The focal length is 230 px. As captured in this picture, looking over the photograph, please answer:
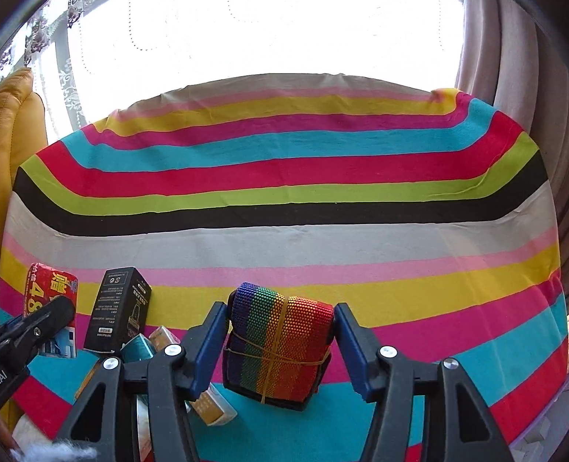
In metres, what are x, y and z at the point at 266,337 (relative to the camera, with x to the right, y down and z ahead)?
(-0.009, 0.052, 0.102)

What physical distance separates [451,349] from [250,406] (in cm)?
17.1

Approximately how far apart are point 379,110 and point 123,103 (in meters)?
0.592

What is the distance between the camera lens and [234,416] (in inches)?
4.29

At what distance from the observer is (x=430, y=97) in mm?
373

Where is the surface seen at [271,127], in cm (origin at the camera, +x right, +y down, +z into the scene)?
(-2.3, -19.0, 38.4)

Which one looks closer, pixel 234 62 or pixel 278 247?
pixel 278 247

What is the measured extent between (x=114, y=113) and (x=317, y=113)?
47.1 cm

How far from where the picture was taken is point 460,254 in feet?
0.704

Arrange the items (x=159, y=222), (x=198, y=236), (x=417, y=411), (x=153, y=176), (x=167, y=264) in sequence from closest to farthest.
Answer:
(x=417, y=411)
(x=167, y=264)
(x=198, y=236)
(x=159, y=222)
(x=153, y=176)

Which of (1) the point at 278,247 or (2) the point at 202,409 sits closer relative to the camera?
(2) the point at 202,409

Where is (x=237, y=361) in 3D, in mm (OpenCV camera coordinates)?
(-25, 70, 105)

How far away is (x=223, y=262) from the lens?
22.1 cm

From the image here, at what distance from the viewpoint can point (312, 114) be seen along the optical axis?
15.19 inches

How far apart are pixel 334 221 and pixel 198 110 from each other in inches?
14.06

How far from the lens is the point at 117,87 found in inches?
14.65

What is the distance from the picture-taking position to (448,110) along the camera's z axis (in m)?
0.346

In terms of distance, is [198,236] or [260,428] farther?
[198,236]

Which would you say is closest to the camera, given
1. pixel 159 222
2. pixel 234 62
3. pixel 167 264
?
pixel 167 264

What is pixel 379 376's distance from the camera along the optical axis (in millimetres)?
62

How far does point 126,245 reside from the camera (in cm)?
24.5

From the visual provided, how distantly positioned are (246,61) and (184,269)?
44.6cm

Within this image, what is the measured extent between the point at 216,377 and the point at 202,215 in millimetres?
202
